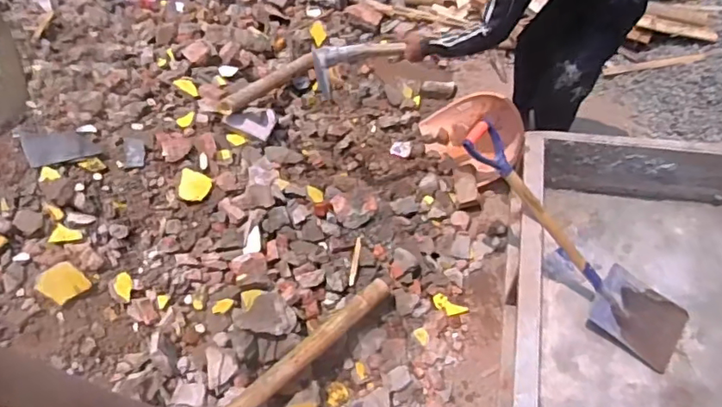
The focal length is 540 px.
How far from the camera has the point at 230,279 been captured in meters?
1.654

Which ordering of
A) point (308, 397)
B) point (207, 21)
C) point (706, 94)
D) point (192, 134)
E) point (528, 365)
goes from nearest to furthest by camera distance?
point (528, 365) → point (308, 397) → point (192, 134) → point (706, 94) → point (207, 21)

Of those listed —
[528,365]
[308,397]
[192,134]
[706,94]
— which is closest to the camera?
[528,365]

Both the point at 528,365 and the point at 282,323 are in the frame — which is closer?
the point at 528,365

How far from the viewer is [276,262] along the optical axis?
172.9 centimetres

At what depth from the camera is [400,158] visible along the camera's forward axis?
2.158m

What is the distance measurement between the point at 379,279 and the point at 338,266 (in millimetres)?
152

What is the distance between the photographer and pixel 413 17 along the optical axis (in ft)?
8.238

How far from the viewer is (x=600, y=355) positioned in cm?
172.4

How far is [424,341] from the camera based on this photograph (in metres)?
1.757

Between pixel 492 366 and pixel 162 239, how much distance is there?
111.9 cm

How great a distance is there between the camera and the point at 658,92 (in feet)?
7.147

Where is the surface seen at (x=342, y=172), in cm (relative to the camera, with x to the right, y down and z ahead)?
(-7.0, -11.6, 204.9)

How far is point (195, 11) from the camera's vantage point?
2.355m

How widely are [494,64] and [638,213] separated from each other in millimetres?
864

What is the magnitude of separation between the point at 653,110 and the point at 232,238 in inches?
67.94

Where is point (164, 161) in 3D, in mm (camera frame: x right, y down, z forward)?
(-627, -134, 1726)

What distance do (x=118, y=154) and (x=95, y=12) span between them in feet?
2.902

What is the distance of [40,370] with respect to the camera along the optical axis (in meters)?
0.634

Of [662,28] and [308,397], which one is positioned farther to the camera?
[662,28]

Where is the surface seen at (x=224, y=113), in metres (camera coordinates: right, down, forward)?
(-0.473, -0.312, 1.868)

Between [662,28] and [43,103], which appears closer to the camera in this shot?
[43,103]

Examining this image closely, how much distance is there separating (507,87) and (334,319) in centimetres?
126.7
